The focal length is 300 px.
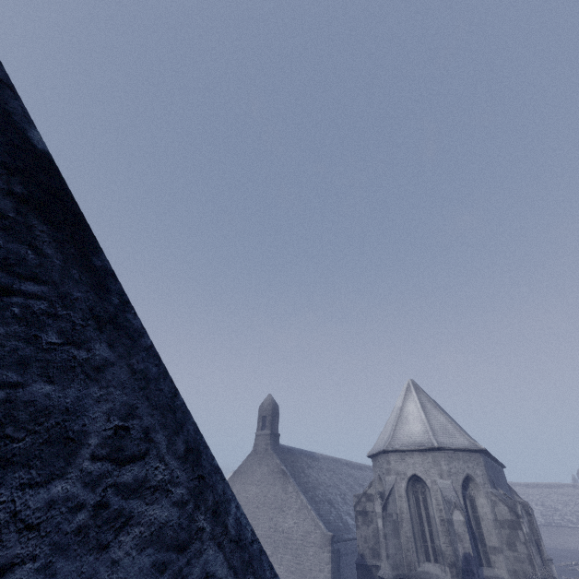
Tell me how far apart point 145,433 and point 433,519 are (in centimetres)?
1825

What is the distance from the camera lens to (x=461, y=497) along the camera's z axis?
1440cm

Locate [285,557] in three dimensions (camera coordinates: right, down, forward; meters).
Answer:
(-0.27, 18.38, 20.14)

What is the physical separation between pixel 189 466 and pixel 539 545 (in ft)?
72.9

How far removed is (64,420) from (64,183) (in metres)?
1.42

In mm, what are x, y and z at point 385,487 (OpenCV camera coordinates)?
(5238, 10749, 15930)

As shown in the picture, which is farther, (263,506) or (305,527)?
(263,506)

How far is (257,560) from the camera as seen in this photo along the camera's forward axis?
6.54ft

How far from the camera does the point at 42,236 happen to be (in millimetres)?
1614

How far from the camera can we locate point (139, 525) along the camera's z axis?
150 cm

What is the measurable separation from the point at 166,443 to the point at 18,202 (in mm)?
1556

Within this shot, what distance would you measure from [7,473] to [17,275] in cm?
89

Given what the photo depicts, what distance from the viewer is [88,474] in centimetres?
141

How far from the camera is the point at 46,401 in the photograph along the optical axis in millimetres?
1388

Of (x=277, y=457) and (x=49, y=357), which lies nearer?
(x=49, y=357)

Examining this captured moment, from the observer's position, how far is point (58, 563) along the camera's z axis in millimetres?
1238

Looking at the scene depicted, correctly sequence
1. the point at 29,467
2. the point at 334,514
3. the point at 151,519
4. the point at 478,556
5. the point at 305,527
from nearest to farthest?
the point at 29,467
the point at 151,519
the point at 478,556
the point at 305,527
the point at 334,514

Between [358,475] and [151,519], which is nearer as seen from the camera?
[151,519]

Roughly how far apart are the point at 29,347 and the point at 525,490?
263 ft

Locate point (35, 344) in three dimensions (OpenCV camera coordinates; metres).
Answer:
(-1.23, 0.27, 1.43)

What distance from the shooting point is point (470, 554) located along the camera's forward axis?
12379mm

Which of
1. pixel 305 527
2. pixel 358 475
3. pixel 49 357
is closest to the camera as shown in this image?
pixel 49 357

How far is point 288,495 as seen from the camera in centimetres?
2210
